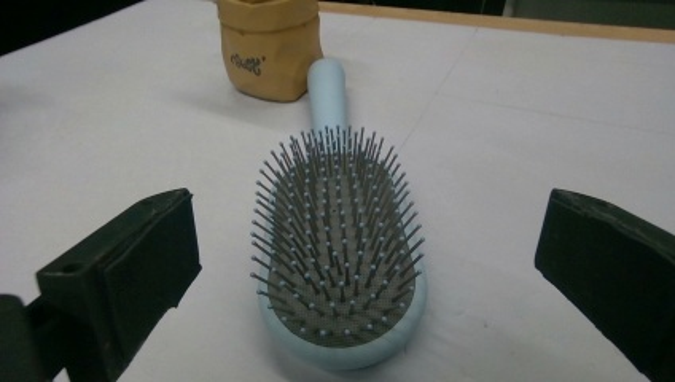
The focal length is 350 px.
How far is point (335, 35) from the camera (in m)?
0.383
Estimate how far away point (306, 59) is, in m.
0.269
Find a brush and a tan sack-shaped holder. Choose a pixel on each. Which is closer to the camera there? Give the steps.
Brush: at (317, 320), depth ≈ 12.6 cm
Tan sack-shaped holder: at (271, 42), depth ≈ 24.8 cm
Depths: 12.6 < 24.8
Closer to the camera: brush
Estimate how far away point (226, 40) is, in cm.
26.8
